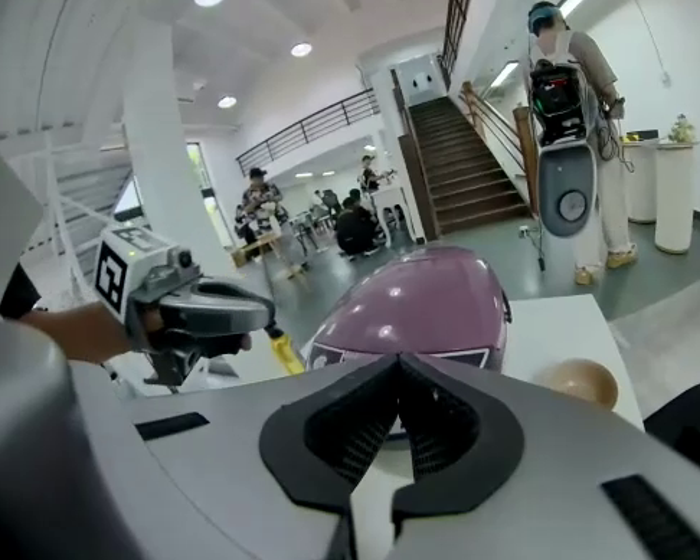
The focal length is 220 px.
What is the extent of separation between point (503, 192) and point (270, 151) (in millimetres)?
7099

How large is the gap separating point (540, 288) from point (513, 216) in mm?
1474

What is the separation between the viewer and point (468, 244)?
2025 millimetres

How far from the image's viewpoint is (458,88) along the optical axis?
3.057 meters

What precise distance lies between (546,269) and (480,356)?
1.627 m

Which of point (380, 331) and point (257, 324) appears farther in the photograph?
point (380, 331)

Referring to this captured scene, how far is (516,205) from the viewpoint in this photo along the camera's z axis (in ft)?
6.745

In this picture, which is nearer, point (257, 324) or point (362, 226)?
point (257, 324)

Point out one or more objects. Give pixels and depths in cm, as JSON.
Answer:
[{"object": "cooker", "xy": [409, 308], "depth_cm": 24.7}]

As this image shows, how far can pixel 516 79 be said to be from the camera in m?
2.353

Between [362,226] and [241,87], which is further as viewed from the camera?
[241,87]

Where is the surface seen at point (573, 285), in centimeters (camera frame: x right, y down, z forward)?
(138.6, 9.1, 92.8)

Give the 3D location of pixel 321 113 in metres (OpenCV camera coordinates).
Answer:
(-1.095, -5.021, 5.595)

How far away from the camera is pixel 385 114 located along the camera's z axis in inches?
79.58

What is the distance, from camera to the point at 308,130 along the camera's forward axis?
19.480 ft

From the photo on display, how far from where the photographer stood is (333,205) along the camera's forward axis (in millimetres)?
5506

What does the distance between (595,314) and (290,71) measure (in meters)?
8.525

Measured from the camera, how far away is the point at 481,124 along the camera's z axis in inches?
112.25
